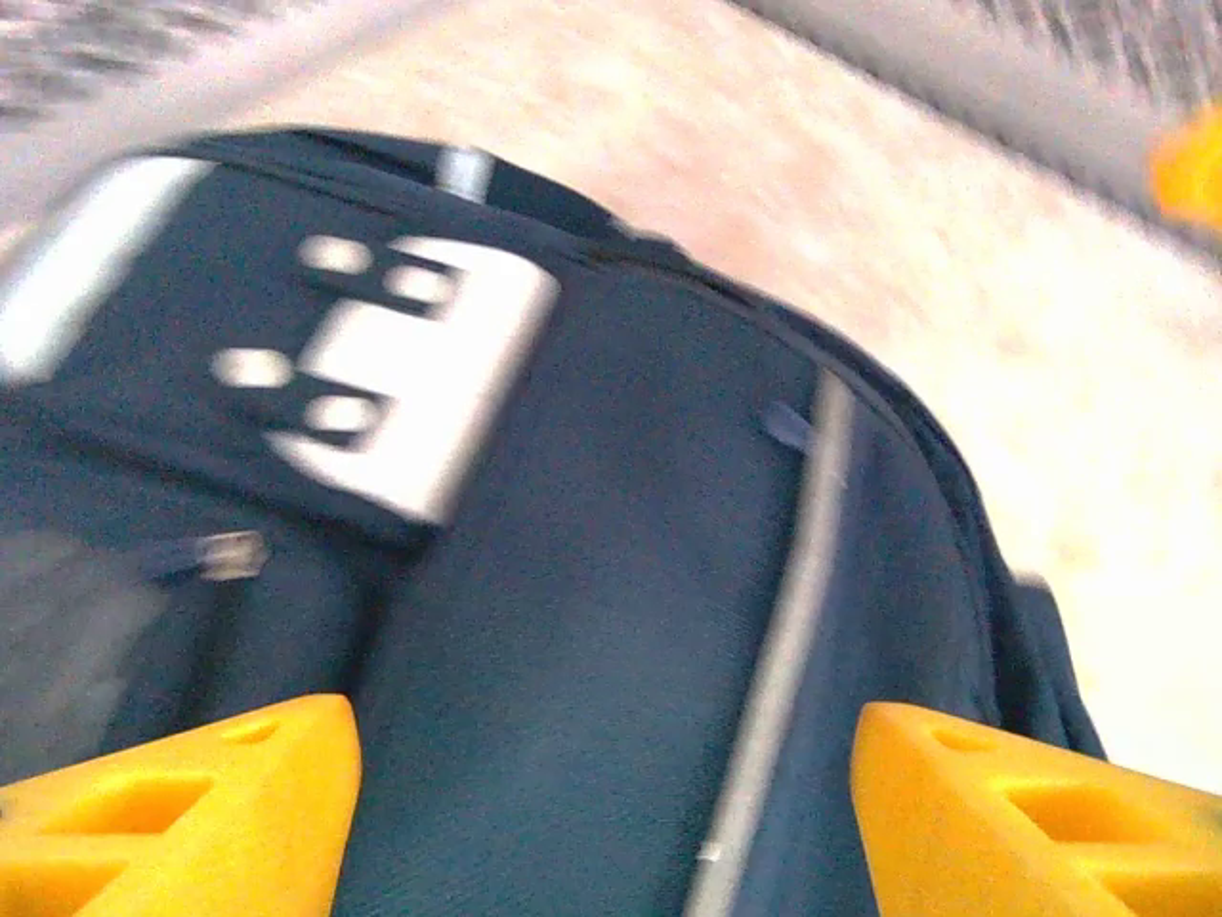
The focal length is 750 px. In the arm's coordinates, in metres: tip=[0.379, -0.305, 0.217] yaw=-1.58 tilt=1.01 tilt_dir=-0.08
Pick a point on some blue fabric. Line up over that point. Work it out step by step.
Blue fabric: pixel (573, 631)
Going straight down, the gripper lands at: (554, 832)
Error right in the picture ≈ 0.004 m
Error up in the picture ≈ 0.053 m
Picture right, in the arm's axes = (cos(yaw), sin(yaw)) = (cos(-1.58), sin(-1.58)) = (-0.009, -1.000)
Picture up, in the arm's axes = (-sin(yaw), cos(yaw)) = (1.000, -0.009)
Move = error right × picture right + error up × picture up = 0.004 × (-0.009, -1.000) + 0.053 × (1.000, -0.009) = (0.053, -0.004) m
New position = tip + move = (0.379, -0.305) + (0.053, -0.004) = (0.432, -0.309) m
Length of the move = √(0.053² + (-0.004)²) = 0.053 m
Lined up to begin with (within 0.02 m)? 0.053 ≥ 0.02, so no
